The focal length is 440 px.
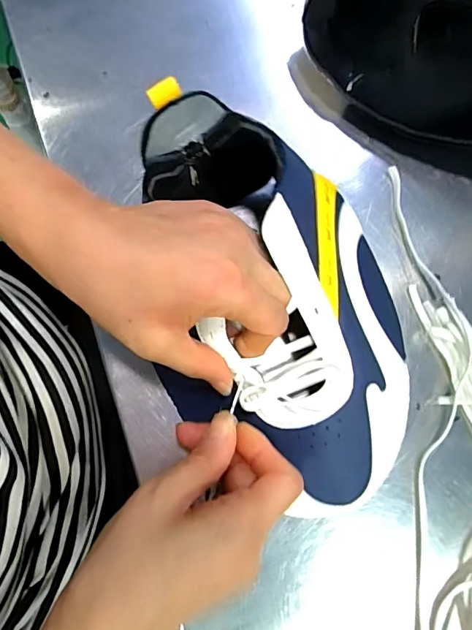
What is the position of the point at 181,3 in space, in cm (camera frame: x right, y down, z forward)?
(-4.2, -23.9, 34.1)

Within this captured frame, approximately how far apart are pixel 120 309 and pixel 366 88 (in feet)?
0.812

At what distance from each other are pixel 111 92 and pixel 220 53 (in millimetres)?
87

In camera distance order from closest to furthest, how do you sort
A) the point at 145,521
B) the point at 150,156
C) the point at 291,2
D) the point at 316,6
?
the point at 145,521
the point at 150,156
the point at 316,6
the point at 291,2

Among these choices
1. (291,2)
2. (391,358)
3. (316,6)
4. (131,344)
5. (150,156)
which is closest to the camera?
(131,344)

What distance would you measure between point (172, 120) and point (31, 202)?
83 millimetres

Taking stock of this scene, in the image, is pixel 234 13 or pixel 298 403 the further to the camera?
pixel 234 13

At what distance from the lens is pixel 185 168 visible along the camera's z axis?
25.9 centimetres

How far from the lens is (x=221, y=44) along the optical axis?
33.6 cm

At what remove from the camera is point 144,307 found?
0.665ft

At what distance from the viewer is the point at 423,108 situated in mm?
312

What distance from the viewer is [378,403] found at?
0.261 meters

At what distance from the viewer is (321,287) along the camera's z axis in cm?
24.4

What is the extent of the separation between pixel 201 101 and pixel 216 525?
20.5cm

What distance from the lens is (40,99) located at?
1.101 feet

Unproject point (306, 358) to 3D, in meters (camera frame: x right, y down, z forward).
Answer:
(0.039, 0.024, 0.248)

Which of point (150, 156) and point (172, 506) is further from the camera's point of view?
point (150, 156)

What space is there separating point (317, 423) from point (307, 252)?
95 millimetres

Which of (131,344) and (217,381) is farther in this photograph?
(217,381)

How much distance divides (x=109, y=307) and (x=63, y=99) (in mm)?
220

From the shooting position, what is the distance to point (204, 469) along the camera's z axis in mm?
218

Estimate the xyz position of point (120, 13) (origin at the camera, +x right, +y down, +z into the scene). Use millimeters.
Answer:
(-88, -230, 340)

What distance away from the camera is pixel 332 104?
1.105 feet
